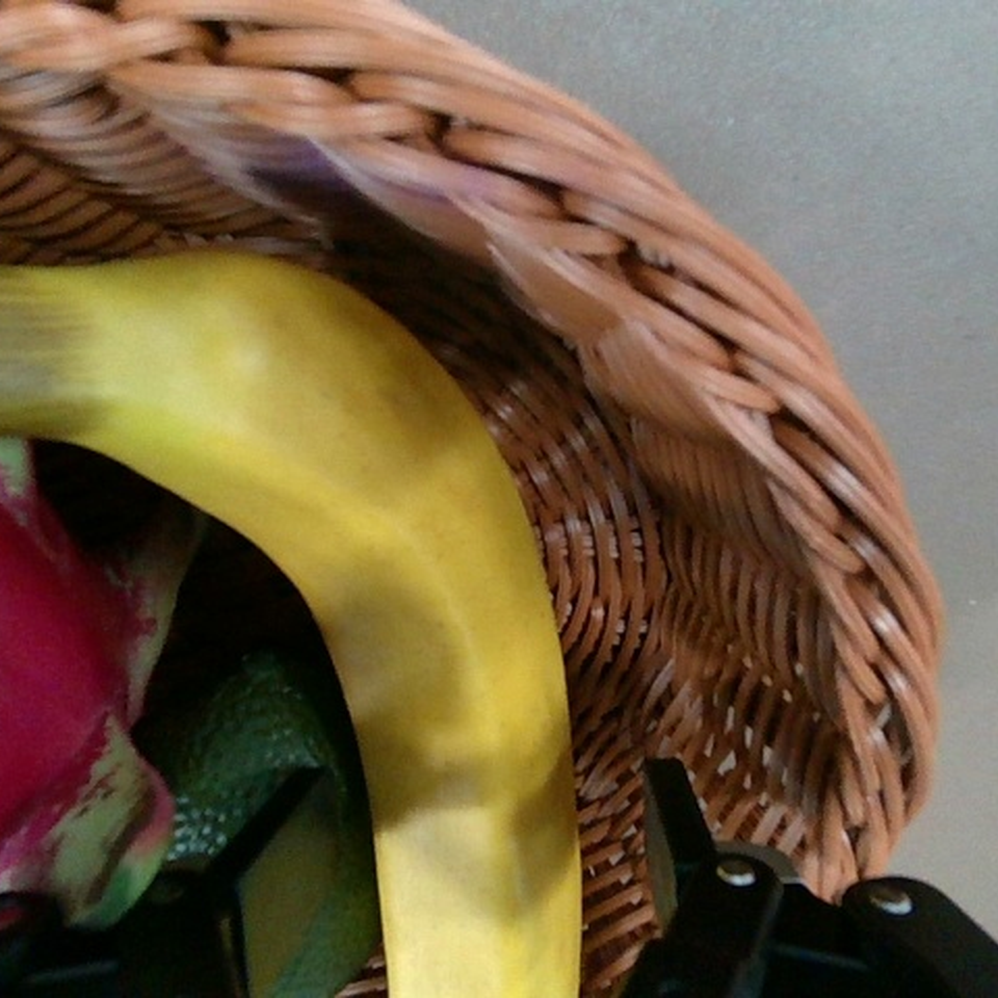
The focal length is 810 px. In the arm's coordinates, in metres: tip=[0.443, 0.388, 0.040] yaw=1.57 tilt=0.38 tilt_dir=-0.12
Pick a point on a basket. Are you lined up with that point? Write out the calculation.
Basket: pixel (745, 591)
Where the gripper would land: (486, 795)
Error right in the image ≈ 0.047 m
Error up in the image ≈ 0.050 m
Image right, in the arm's axes = (cos(yaw), sin(yaw)) = (cos(1.57), sin(1.57)) = (0.001, 1.000)
Image up, in the arm's axes = (-sin(yaw), cos(yaw)) = (-1.000, 0.001)
Move = error right × image right + error up × image up = 0.047 × (0.001, 1.000) + 0.050 × (-1.000, 0.001) = (-0.050, 0.047) m
Target = tip + move = (0.443, 0.388) + (-0.050, 0.047) = (0.393, 0.435) m
Distance to move = √((-0.050)² + 0.047²) = 0.069 m
Lined up (within 0.02 m)? 0.069 ≥ 0.02, so no
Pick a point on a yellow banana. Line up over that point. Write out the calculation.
Yellow banana: pixel (235, 375)
Where the gripper would land: (486, 795)
Error right in the image ≈ -0.025 m
Error up in the image ≈ 0.098 m
Image right, in the arm's axes = (cos(yaw), sin(yaw)) = (cos(1.57), sin(1.57)) = (0.001, 1.000)
Image up, in the arm's axes = (-sin(yaw), cos(yaw)) = (-1.000, 0.001)
Move = error right × image right + error up × image up = -0.025 × (0.001, 1.000) + 0.098 × (-1.000, 0.001) = (-0.098, -0.025) m
Target = tip + move = (0.443, 0.388) + (-0.098, -0.025) = (0.345, 0.363) m
Distance to move = √((-0.098)² + (-0.025)²) = 0.101 m
Already lined up (within 0.02 m)? 0.101 ≥ 0.02, so no
